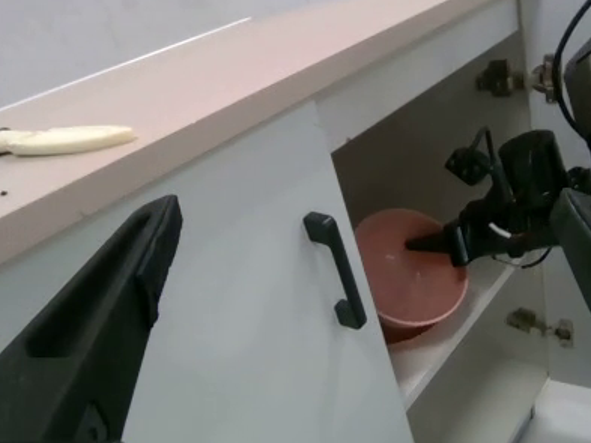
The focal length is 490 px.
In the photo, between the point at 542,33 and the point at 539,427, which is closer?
the point at 542,33

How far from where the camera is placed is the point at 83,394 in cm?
7.6

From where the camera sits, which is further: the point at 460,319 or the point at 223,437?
the point at 460,319

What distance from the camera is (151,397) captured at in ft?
0.93

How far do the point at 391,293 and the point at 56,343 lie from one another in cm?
53.9

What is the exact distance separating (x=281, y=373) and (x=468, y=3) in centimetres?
37.0

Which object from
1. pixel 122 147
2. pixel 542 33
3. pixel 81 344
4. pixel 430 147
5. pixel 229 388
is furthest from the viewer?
pixel 430 147

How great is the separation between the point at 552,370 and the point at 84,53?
0.94 metres

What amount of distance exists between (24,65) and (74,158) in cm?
60.8

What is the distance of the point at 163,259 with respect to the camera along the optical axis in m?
0.11

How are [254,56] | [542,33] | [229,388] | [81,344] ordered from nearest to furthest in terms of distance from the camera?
[81,344], [229,388], [254,56], [542,33]

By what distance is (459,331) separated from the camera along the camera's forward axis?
58.2 cm

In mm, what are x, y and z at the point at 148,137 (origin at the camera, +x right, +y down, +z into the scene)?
(-78, -45, 273)

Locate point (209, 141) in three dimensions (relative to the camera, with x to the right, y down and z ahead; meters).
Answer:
(-0.047, -0.044, 0.283)

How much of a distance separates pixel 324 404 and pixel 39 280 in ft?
0.78

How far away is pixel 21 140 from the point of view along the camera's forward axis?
1.094 feet

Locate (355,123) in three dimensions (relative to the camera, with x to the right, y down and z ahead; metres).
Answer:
(0.049, -0.078, 0.394)

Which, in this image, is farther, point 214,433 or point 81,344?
point 214,433

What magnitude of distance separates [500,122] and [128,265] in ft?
2.15

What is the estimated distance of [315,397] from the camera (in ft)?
1.25

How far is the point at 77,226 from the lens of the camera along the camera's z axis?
9.71 inches

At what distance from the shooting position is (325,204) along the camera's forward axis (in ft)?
1.22

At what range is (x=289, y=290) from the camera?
35.2 cm
